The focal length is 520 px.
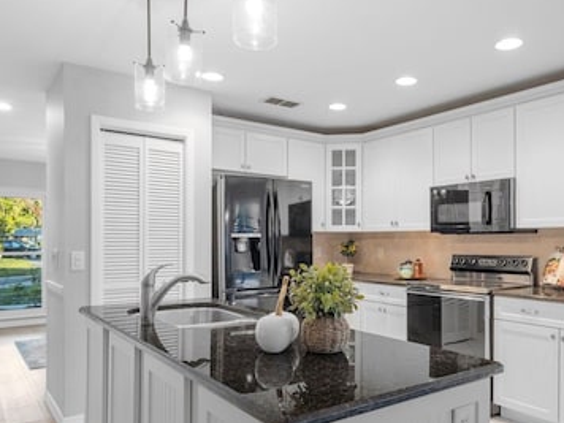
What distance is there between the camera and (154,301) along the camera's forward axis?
2.15m

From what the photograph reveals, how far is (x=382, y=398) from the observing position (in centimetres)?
112

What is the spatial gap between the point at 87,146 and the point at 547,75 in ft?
10.5

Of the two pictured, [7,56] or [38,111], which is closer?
[7,56]

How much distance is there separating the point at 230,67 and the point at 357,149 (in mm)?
1929

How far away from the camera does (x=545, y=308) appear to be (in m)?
3.06

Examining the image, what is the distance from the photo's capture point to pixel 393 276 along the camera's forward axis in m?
4.95

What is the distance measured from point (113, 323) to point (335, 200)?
3340mm

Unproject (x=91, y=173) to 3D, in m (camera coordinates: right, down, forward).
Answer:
(-1.25, -0.24, 3.58)

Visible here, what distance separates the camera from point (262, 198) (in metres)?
4.43

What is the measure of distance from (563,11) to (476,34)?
461mm

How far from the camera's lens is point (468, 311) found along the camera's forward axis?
3.52 meters

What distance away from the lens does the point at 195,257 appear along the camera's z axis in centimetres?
396

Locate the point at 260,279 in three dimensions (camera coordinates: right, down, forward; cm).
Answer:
(-17, 57, 429)

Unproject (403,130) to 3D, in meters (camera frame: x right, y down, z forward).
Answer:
(1.11, -0.73, 4.66)

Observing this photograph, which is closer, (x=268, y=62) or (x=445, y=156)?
(x=268, y=62)

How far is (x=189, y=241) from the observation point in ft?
12.9

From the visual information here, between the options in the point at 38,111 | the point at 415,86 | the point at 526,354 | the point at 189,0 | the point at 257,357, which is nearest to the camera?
the point at 257,357

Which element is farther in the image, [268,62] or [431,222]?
[431,222]

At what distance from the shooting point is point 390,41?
306 cm

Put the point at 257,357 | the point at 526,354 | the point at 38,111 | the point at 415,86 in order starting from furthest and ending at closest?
the point at 38,111 → the point at 415,86 → the point at 526,354 → the point at 257,357

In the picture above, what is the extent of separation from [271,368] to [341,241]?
4.21m

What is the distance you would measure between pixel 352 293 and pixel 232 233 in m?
2.65
